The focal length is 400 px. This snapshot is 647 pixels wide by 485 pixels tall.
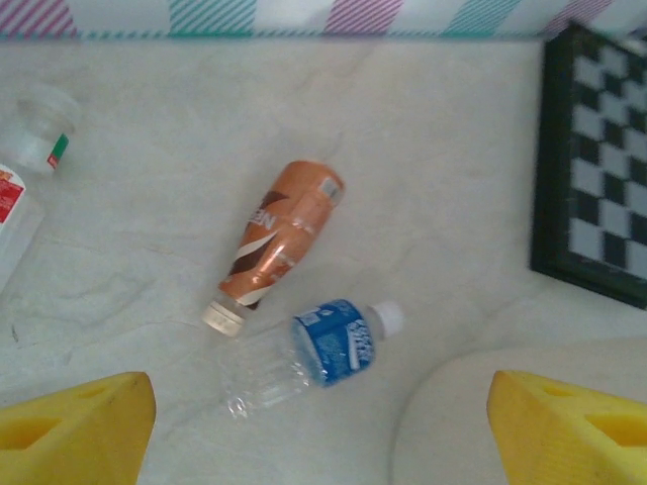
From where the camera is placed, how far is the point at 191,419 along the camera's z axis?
12.53 inches

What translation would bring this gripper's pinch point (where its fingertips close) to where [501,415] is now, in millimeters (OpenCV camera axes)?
(40, 3, -5)

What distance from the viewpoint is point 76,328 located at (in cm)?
31.2

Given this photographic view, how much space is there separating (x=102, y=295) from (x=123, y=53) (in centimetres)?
23.8

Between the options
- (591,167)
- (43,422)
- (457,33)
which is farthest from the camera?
(457,33)

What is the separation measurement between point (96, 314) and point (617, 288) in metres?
0.532

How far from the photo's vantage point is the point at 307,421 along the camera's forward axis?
34.3 centimetres

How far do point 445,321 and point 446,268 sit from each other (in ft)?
0.187

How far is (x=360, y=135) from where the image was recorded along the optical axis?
43.6 centimetres

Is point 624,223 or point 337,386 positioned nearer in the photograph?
point 337,386

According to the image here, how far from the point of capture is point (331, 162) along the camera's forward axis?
0.417 meters

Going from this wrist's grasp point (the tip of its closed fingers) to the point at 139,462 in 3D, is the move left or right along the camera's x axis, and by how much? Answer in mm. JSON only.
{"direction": "left", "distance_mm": 40}

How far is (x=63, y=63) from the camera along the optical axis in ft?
1.197

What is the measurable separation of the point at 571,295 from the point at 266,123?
1.311 feet

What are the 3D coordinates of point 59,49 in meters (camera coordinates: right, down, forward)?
(-0.242, -0.182, 0.367)

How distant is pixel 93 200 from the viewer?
341 mm

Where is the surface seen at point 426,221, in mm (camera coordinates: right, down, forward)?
(118, -24, 431)

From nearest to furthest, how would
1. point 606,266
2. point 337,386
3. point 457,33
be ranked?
point 337,386
point 606,266
point 457,33

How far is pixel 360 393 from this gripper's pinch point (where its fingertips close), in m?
0.291

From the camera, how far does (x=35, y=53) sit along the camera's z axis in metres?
0.361

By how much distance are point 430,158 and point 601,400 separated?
0.410 m

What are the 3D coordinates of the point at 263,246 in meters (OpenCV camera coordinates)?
(-0.044, 0.002, 0.322)

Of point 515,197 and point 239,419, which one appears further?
point 515,197

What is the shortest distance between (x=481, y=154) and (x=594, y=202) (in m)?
0.139

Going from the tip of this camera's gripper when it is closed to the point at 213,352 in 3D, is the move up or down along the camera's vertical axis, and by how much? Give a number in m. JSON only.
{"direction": "down", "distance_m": 0.057}

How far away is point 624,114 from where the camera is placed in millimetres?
511

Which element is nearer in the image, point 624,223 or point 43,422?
point 43,422
